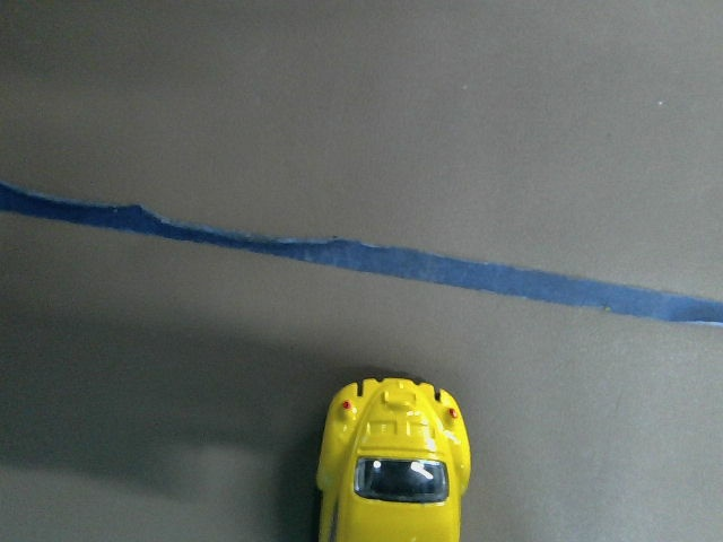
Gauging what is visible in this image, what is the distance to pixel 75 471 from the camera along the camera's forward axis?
0.571 feet

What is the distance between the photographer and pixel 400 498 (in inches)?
5.55

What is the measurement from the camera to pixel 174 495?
0.579 feet

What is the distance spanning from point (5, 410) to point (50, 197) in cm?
7.2

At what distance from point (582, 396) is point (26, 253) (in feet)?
0.621

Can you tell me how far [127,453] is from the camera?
0.174m

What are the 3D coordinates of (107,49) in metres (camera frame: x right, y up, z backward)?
(-0.078, 0.068, -0.160)

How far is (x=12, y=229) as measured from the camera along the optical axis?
0.165 m

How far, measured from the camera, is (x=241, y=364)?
17.3cm

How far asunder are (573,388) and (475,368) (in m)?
0.035

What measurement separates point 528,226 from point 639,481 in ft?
0.327

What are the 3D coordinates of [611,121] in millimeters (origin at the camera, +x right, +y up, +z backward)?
(81, 48, -170)

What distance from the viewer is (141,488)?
0.576ft

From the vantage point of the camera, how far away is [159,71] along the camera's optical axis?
0.162m

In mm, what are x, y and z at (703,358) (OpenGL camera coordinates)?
(118, -31, -180)

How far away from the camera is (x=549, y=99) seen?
0.553ft

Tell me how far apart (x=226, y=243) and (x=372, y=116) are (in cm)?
6.2

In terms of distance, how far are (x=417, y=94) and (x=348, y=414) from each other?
0.102 m
